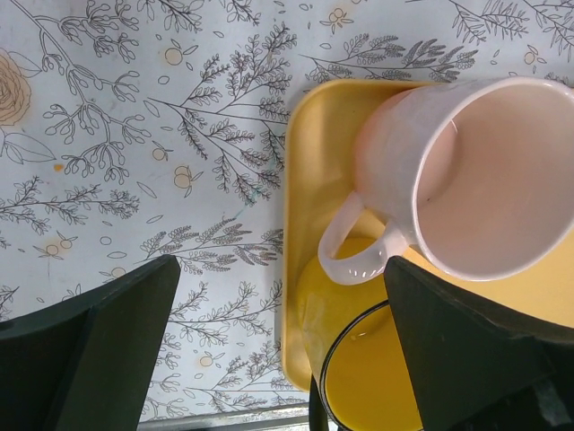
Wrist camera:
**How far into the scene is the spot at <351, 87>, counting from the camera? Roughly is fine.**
8 inches

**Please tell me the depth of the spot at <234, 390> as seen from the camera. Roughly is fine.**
10 inches

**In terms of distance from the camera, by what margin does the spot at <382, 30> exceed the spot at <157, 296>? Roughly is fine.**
3 inches

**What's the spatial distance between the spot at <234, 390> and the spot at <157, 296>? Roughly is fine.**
7 inches

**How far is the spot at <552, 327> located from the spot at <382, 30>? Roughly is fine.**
7 inches

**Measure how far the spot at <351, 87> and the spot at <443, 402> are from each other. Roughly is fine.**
6 inches

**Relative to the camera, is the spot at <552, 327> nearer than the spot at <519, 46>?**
yes

